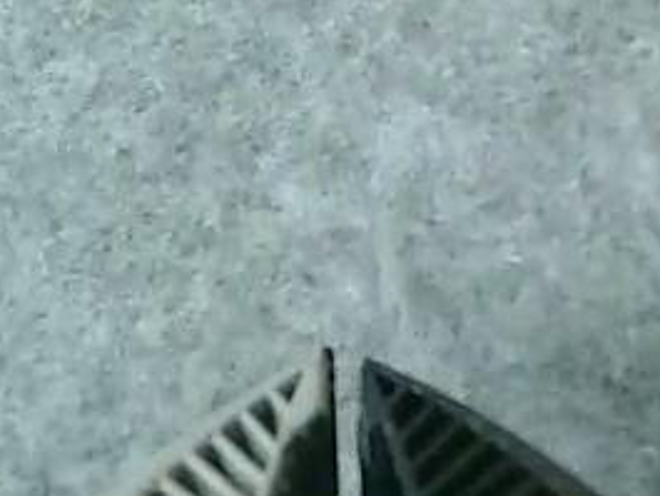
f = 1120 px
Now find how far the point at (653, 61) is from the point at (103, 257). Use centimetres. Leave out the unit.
9.3
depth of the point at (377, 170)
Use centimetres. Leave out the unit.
17.9
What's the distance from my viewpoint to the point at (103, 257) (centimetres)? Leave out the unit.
18.4
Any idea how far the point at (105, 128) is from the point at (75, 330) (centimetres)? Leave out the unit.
3.5
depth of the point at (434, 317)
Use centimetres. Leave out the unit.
16.9
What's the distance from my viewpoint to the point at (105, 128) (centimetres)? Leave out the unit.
19.3
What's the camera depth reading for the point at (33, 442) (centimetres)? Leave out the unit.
17.5
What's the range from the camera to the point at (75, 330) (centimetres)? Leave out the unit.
18.0
